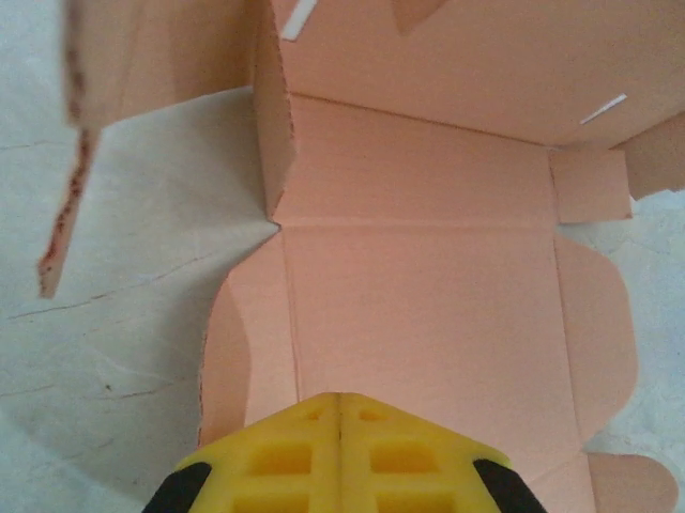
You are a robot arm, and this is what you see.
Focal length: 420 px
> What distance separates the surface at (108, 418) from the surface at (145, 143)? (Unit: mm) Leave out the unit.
63
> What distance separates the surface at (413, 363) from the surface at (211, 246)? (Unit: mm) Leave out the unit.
76
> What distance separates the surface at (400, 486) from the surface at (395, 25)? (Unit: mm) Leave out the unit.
103
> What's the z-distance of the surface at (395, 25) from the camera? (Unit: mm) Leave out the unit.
106
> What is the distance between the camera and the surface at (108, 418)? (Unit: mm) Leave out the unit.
89
